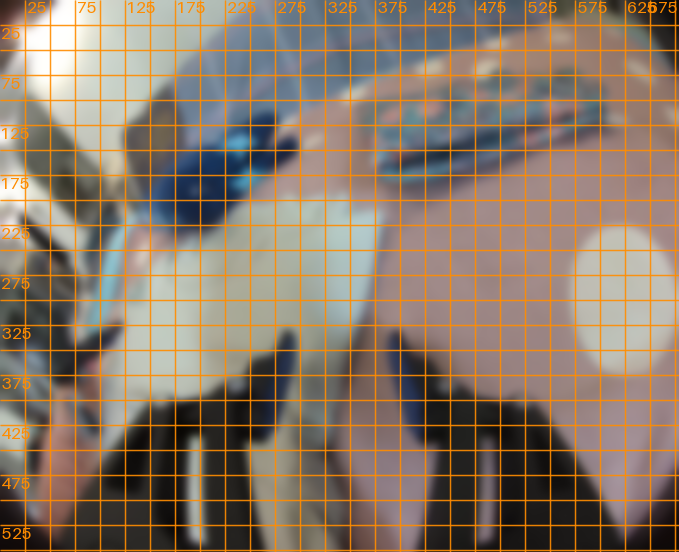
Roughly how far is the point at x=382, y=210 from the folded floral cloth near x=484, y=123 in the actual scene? 9.3cm
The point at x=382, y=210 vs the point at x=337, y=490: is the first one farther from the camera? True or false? True
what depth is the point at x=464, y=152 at 14.0cm
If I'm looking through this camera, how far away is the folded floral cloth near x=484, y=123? 12.8cm
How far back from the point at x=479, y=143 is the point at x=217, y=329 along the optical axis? 6.1cm
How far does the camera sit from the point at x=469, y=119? 13.6cm
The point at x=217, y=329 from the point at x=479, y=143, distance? 24.0cm
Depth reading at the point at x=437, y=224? 14.4cm
